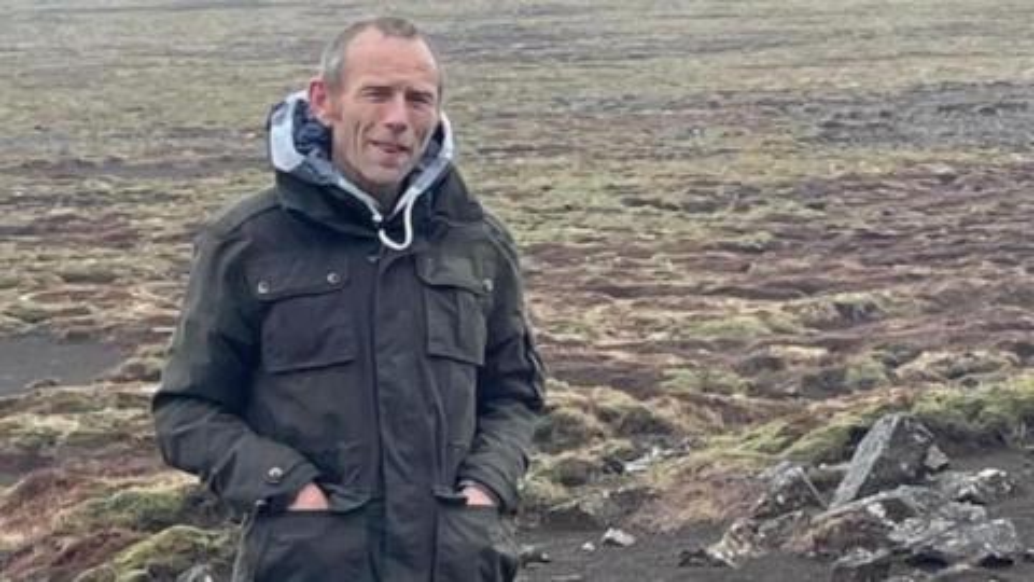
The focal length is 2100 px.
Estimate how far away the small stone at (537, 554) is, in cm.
1532.8
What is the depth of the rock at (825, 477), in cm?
1643.8
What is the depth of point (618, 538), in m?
15.797
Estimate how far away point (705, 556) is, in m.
14.547
